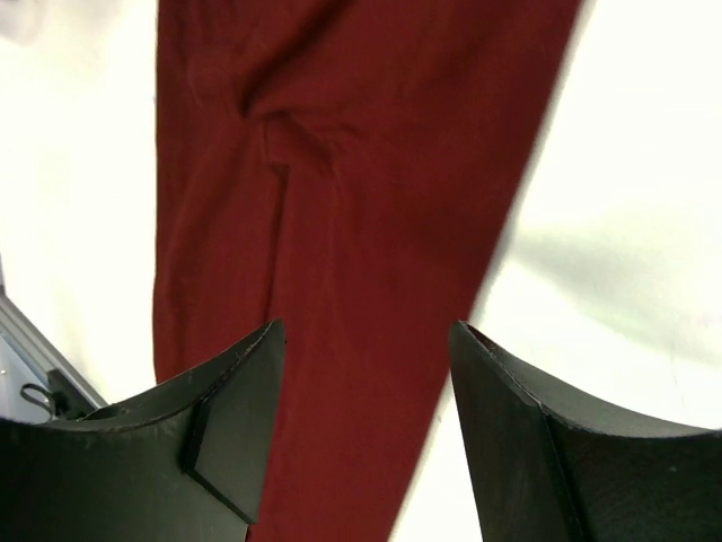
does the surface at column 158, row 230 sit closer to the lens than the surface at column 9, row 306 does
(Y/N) Y
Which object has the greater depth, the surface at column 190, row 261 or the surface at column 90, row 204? The surface at column 90, row 204
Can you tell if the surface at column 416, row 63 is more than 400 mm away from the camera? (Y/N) N
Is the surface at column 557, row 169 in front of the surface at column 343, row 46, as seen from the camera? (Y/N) Y
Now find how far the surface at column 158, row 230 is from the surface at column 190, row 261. Approx. 44 mm
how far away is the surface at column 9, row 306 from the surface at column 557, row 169 Approx. 739 mm
